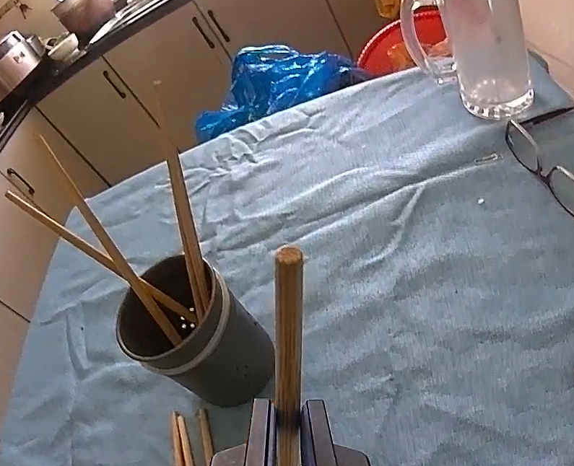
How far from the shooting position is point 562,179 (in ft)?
1.065

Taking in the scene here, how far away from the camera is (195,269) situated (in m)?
0.281

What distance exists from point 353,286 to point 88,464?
0.951 ft

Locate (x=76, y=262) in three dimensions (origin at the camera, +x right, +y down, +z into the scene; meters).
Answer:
(-0.287, 0.034, 0.558)

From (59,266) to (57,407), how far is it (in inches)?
9.23

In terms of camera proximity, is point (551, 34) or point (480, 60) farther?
point (551, 34)

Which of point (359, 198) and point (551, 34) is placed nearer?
point (359, 198)

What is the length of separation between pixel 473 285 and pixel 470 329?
37mm

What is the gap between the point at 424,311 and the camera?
1.013 feet

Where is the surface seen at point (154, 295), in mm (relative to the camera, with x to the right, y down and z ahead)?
(-92, 42, 297)

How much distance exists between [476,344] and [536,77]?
0.330 metres

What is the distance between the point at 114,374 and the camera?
0.395 meters

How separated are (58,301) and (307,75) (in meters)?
0.564

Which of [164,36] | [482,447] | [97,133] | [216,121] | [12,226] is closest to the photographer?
[482,447]

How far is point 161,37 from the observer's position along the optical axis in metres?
1.316

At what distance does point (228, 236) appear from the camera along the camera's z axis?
0.452 meters

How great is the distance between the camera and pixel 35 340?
1.615ft

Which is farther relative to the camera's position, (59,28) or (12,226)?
(59,28)

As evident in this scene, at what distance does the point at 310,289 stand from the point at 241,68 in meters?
0.711

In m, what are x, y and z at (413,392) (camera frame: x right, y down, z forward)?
(0.085, 0.105, 0.273)

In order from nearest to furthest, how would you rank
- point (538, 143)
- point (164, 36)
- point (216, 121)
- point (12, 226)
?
1. point (538, 143)
2. point (216, 121)
3. point (12, 226)
4. point (164, 36)

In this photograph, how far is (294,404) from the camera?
4.33 inches

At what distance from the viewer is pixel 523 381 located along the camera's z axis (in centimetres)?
24.5
